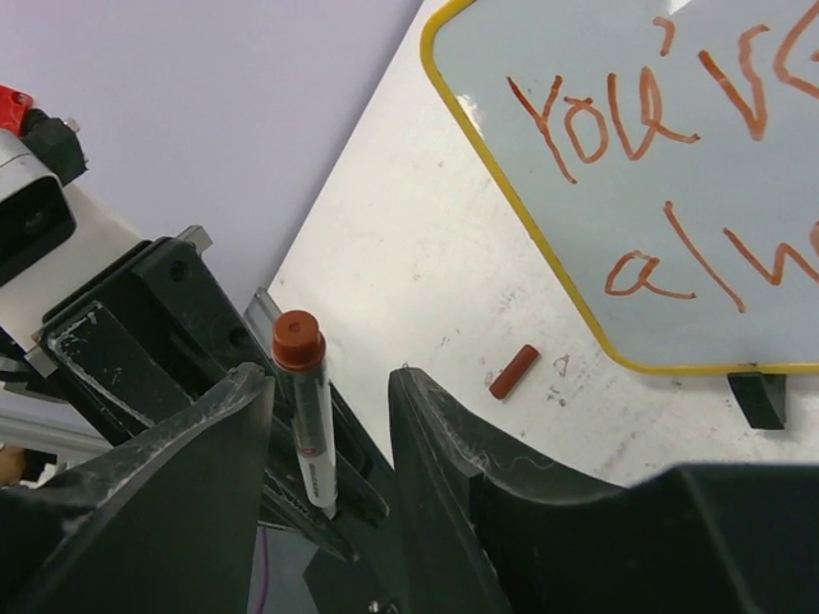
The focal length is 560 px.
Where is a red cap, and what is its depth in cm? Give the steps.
Pixel: (297, 335)
Edges: (298, 311), (298, 371)
Size in the image = 371 - 311 = 60 px
Real size ≈ 1.1 cm
Depth = focal length * real size / size in the image = 560 * 1.1 / 60 = 10.3 cm
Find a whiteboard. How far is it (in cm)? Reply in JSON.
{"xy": [673, 120], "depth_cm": 19.9}
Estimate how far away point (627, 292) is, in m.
0.264
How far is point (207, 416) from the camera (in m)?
0.099
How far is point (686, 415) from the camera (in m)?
0.287
